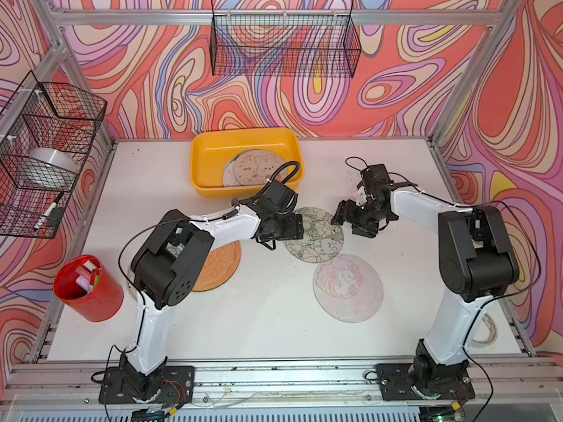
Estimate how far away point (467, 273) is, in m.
0.51
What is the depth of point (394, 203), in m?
0.72
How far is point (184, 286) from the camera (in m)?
0.53
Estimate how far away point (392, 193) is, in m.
0.72
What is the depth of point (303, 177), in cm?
104.0
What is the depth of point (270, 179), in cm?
80.2
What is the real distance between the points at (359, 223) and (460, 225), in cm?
36.3
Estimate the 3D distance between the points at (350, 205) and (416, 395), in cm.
43.8
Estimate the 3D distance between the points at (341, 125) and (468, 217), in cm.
71.5
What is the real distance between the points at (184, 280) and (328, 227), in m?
0.58
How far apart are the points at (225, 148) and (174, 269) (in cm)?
72.3
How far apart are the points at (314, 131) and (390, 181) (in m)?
0.48
